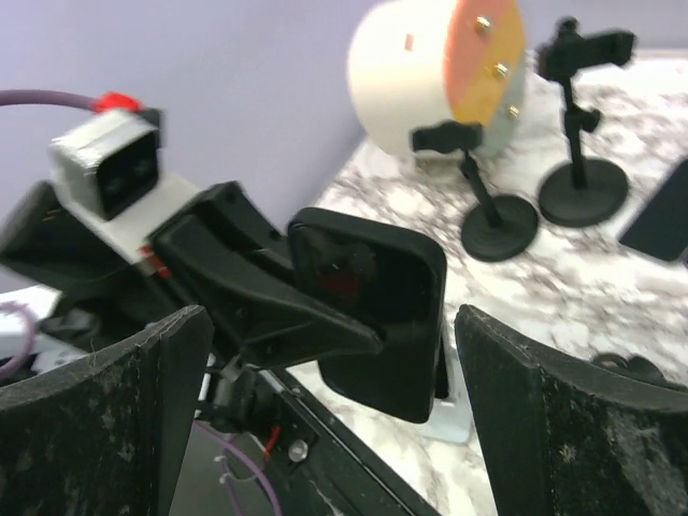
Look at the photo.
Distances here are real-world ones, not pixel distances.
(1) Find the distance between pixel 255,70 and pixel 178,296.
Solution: 642mm
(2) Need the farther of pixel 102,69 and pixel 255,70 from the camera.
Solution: Pixel 255,70
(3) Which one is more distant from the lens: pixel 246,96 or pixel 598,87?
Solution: Pixel 246,96
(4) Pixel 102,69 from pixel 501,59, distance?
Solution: 573mm
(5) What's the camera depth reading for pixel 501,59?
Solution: 588mm
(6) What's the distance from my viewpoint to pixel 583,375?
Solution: 81mm
